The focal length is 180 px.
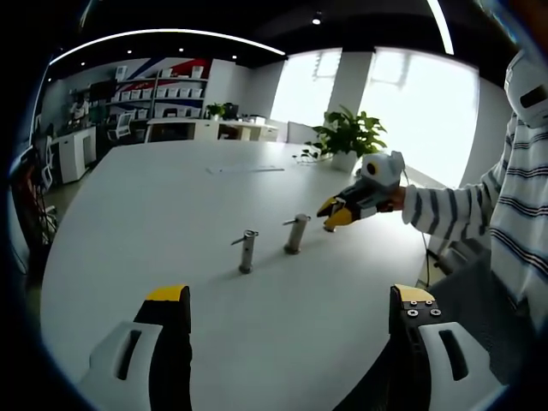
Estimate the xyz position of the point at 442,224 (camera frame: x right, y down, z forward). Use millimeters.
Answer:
(324, 31, 276)

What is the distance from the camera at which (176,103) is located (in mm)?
3530

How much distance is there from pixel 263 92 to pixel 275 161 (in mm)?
4473

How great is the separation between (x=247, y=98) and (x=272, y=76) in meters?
1.187

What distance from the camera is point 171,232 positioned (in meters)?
0.254

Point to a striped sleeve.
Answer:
[455,215]

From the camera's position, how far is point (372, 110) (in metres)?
2.233

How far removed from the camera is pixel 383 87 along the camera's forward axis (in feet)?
6.535

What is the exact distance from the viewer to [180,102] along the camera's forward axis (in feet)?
11.732

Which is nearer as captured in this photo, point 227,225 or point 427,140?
point 227,225

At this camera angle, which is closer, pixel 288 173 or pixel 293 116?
pixel 288 173

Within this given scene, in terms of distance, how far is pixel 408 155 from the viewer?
6.551ft

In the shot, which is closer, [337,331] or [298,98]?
[337,331]

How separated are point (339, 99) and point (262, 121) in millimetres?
1799

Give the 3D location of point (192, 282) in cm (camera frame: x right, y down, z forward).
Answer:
(-11.7, 9.0, 18.9)

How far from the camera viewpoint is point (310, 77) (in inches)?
117.79

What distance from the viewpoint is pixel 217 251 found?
0.251 m

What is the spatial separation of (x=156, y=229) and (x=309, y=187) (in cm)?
45.2
